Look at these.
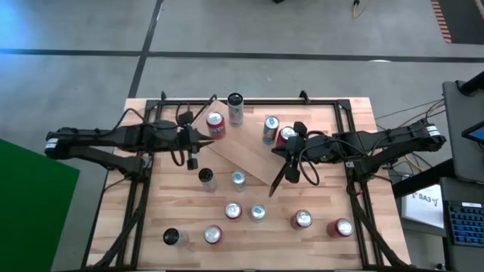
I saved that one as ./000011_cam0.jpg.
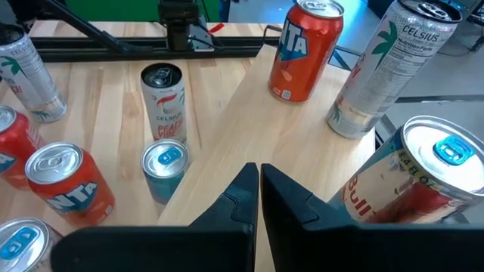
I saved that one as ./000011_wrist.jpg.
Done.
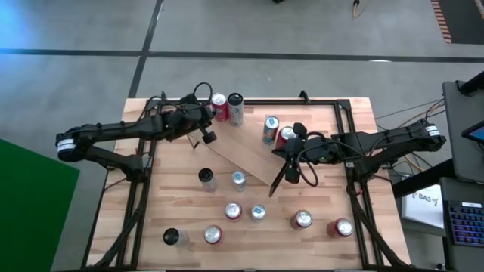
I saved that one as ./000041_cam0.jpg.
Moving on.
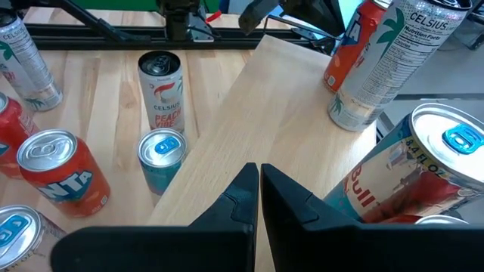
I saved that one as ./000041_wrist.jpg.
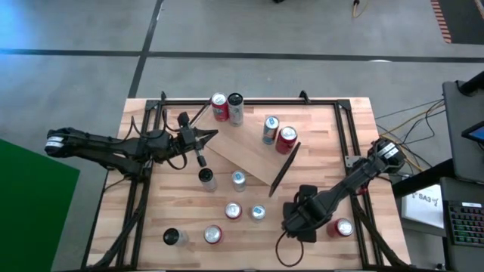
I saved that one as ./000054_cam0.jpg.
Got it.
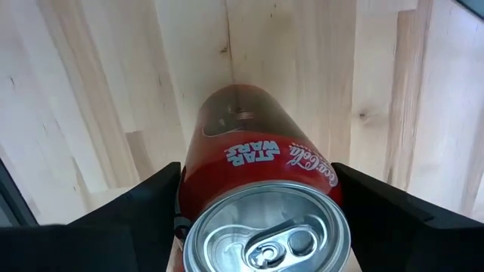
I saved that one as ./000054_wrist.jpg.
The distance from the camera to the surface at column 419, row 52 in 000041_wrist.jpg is 21.3 centimetres.
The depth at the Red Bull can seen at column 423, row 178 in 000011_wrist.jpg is 12.0 centimetres.
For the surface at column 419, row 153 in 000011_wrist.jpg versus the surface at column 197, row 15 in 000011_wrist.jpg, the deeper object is the surface at column 197, row 15 in 000011_wrist.jpg.
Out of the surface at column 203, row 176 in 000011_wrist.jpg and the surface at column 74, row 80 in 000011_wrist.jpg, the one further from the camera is the surface at column 74, row 80 in 000011_wrist.jpg.
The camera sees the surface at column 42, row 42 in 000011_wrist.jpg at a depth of 56.2 centimetres.
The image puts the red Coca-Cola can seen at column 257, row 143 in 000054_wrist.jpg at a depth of 8.1 centimetres.
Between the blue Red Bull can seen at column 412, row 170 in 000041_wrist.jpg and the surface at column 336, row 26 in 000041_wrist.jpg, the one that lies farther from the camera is the surface at column 336, row 26 in 000041_wrist.jpg.
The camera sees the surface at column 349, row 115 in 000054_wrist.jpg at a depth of 19.1 centimetres.
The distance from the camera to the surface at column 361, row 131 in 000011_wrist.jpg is 29.6 centimetres.
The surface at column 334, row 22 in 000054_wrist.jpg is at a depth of 16.5 centimetres.
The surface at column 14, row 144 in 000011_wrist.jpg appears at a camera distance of 29.5 centimetres.
